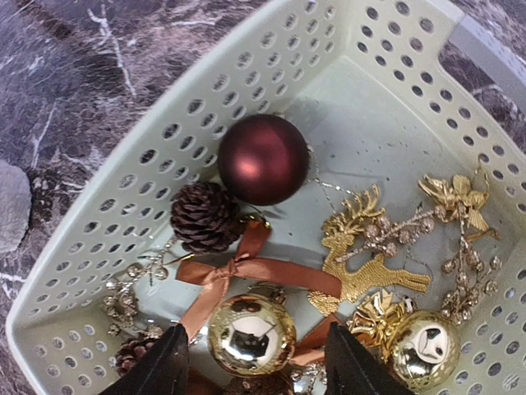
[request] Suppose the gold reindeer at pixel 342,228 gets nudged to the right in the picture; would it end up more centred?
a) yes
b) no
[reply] b)
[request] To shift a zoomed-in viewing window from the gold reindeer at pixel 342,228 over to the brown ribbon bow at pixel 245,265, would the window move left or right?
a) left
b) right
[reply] a)
